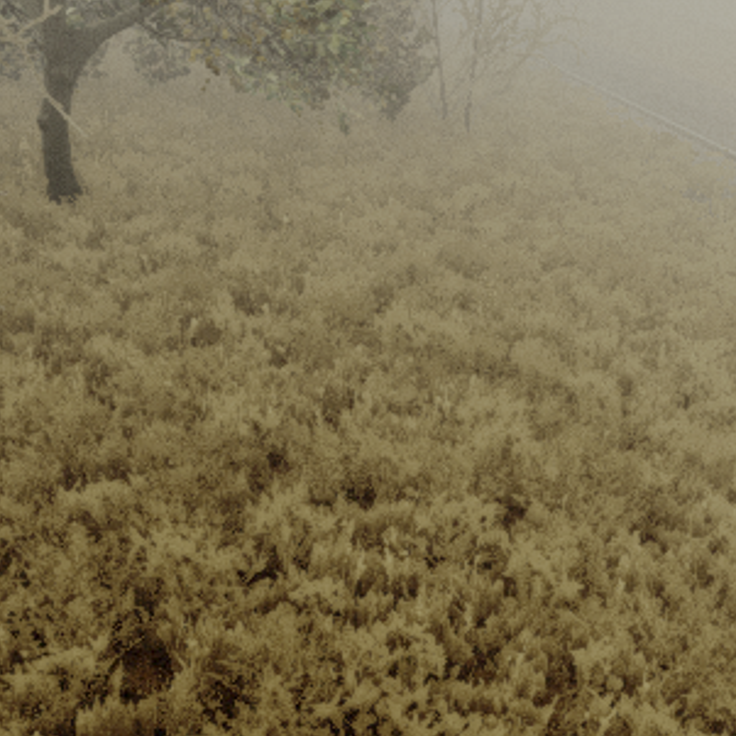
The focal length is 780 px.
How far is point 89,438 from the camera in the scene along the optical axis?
655 centimetres

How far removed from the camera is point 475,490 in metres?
6.13

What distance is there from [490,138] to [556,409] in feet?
38.0

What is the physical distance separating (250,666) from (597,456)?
9.93 feet

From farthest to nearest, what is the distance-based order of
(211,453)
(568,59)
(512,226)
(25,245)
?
1. (568,59)
2. (512,226)
3. (25,245)
4. (211,453)

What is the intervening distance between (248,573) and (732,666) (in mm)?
3127

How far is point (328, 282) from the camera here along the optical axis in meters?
9.09

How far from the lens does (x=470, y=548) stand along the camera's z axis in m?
5.70

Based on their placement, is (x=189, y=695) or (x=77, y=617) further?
(x=77, y=617)

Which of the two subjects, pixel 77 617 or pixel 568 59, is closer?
pixel 77 617

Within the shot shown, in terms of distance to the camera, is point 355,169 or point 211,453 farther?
point 355,169

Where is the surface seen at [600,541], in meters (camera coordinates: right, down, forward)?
(1.72, 1.28, 5.55)

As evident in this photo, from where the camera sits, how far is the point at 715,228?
12677 millimetres

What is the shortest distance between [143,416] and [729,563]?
15.9 feet

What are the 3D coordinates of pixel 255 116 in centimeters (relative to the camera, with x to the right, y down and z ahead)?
(-204, -489, 1586)

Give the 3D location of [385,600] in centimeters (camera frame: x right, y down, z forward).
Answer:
(14, 151, 520)

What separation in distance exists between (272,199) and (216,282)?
3.81 m

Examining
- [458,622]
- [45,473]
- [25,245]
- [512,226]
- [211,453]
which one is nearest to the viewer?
[458,622]

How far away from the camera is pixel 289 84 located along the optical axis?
467 inches

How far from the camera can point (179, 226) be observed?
1101 centimetres

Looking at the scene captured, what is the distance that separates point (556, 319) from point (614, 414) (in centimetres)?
210

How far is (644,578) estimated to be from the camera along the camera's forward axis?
5.15 m

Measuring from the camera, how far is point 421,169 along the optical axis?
44.8 feet
